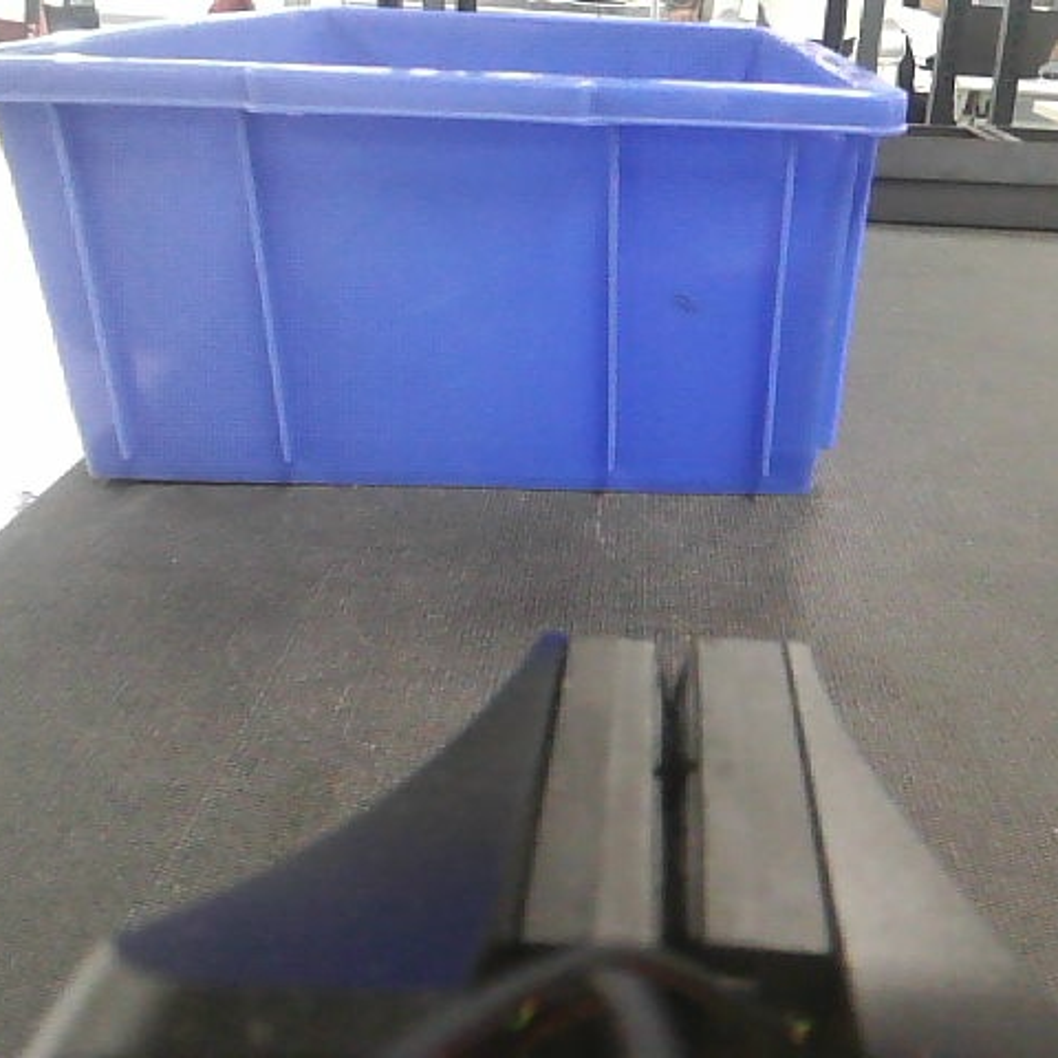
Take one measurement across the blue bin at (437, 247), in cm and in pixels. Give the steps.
True span: about 31.2 cm
Opposite edges: (32, 239), (858, 257)
Span in the image = sqrt((858 - 32)^2 + (257 - 239)^2) = 826 px
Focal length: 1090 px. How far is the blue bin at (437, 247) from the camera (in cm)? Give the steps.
Distance = focal length * true span / span in the image = 1090 * 31.2 / 826 = 41.2 cm
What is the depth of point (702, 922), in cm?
7.6
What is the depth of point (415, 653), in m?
0.355
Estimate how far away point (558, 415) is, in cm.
45.2
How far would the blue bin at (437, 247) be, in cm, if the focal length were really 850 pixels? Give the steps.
Distance = focal length * true span / span in the image = 850 * 31.2 / 826 = 32.1 cm
